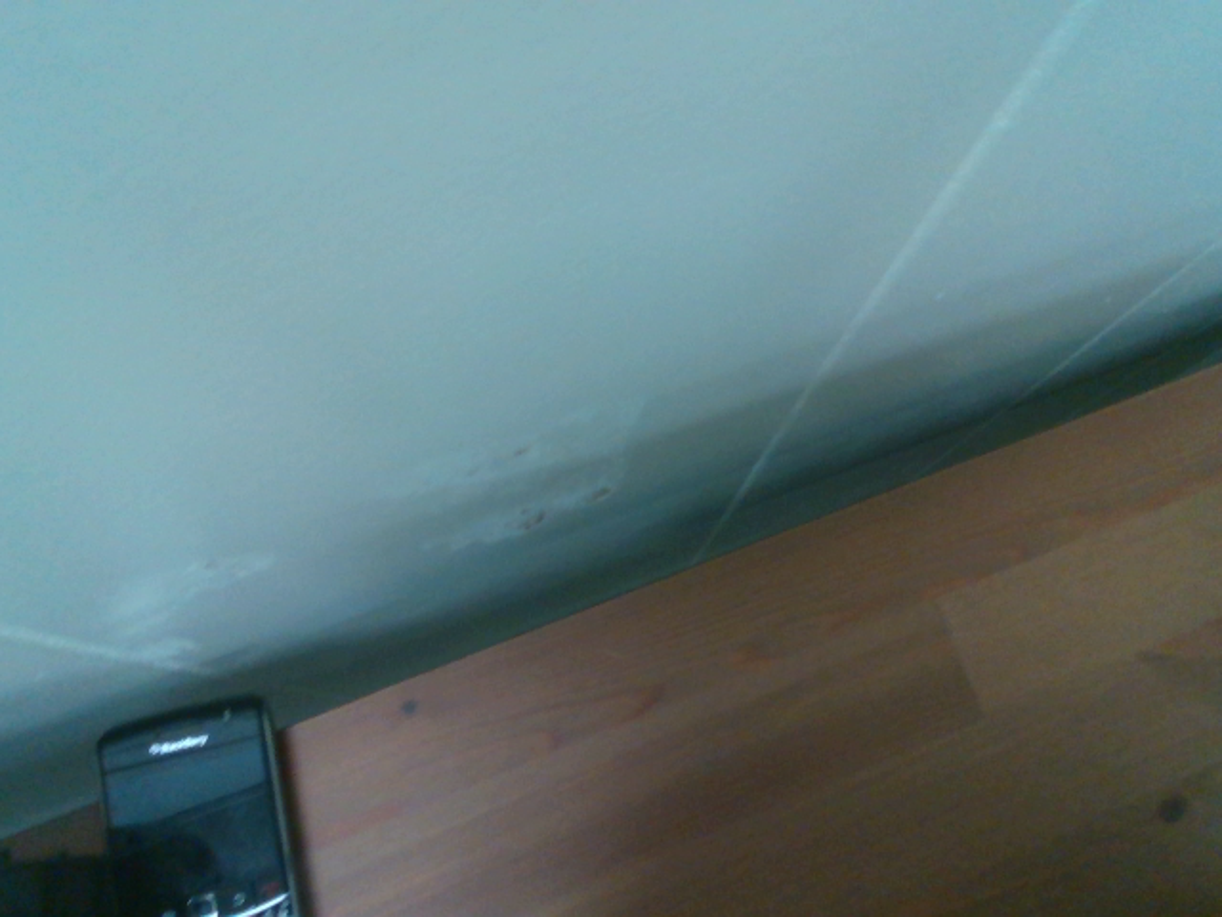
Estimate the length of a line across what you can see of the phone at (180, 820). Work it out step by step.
Real size ≈ 5.9 cm
Edge pixels: (107, 831), (283, 805)
Apparent size = √((283 − 107)² + (831 − 805)²) = 178 px
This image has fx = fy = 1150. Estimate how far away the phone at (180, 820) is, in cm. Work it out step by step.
Depth = focal length × real size / apparent size = 1150 × 5.9 / 178 = 38.1 cm
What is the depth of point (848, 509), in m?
0.45
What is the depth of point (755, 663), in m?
0.43
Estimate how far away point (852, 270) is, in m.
0.29
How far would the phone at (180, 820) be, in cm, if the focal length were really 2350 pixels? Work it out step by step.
Depth = focal length × real size / apparent size = 2350 × 5.9 / 178 = 77.9 cm
